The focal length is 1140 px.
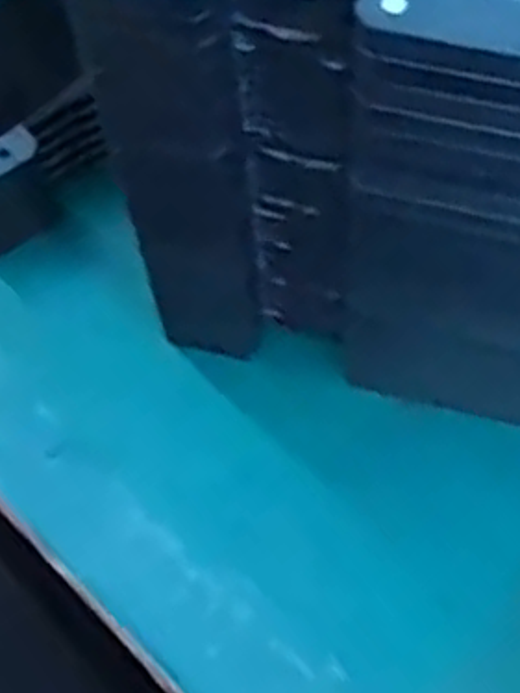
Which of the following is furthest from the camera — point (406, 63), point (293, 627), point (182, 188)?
point (293, 627)

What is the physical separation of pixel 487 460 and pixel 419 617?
0.239ft

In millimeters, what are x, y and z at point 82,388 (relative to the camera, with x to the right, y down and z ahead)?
(-80, 17, 529)

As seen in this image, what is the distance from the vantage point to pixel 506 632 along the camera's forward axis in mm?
495

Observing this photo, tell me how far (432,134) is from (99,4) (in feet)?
0.340

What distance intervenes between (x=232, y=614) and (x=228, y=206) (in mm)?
172

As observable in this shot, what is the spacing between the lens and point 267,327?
0.526 metres

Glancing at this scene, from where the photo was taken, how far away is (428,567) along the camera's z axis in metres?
0.506

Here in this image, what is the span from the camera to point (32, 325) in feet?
1.797

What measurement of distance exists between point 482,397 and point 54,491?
0.621ft

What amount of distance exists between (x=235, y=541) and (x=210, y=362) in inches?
3.11

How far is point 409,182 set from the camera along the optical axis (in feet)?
1.179

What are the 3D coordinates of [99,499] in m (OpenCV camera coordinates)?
(-0.069, 0.064, 0.512)

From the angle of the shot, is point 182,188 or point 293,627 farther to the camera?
point 293,627

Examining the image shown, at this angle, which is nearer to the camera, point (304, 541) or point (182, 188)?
point (182, 188)

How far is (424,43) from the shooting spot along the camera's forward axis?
0.963 feet

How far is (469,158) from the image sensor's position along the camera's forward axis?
33.6 centimetres

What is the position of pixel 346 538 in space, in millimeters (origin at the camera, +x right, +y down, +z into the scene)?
(38, 81, 510)

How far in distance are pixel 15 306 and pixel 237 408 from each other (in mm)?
119

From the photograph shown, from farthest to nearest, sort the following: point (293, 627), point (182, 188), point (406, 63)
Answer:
1. point (293, 627)
2. point (182, 188)
3. point (406, 63)

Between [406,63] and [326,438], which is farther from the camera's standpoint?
[326,438]

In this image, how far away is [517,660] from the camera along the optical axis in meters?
0.490

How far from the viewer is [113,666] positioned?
2.076 feet
